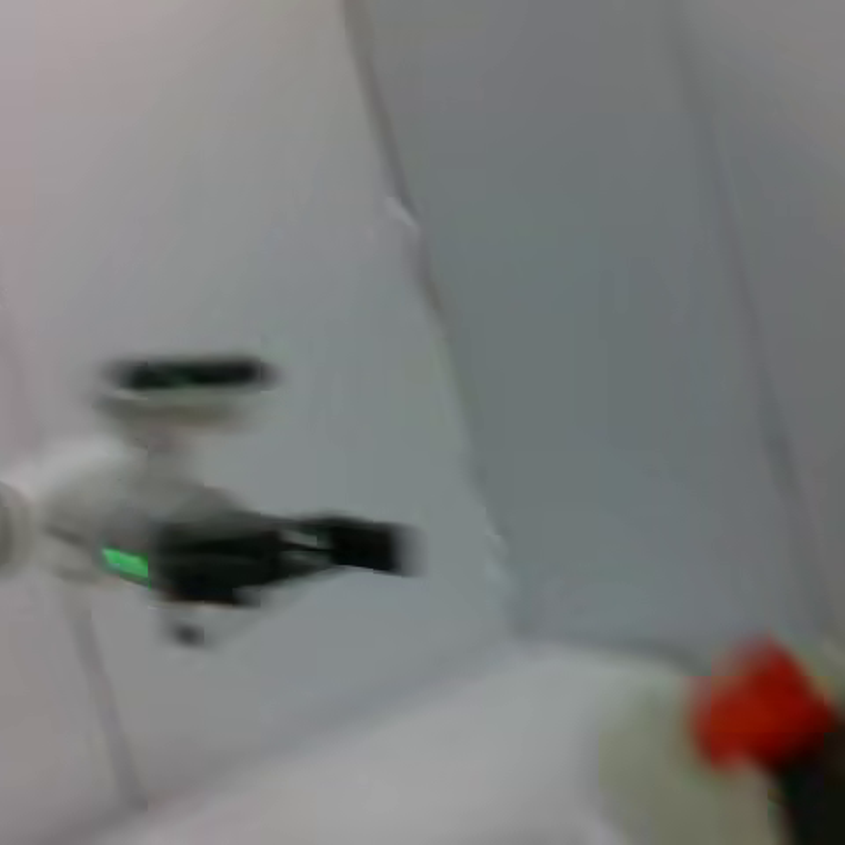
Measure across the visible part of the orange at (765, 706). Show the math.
Real span ≈ 8.3 cm
Endpoints: (702, 752), (808, 676)
Span in the image = √((808 − 702)² + (752 − 676)²) = 130 px
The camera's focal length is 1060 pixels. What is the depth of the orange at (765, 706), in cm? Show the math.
Depth = focal length × real span / span in the image = 1060 × 8.3 / 130 = 67.7 cm
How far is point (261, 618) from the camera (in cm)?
100.8
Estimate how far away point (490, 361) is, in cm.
110.3
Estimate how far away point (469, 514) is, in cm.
113.6
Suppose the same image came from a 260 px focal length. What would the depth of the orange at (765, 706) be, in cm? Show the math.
Depth = focal length × real span / span in the image = 260 × 8.3 / 130 = 16.6 cm
